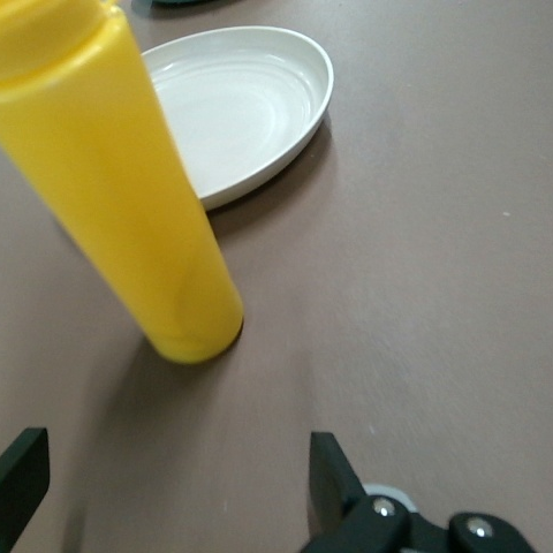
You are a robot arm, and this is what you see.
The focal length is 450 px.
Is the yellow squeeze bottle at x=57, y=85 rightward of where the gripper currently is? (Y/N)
N
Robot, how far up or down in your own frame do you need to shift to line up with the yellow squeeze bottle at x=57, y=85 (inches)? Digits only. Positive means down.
-4.3
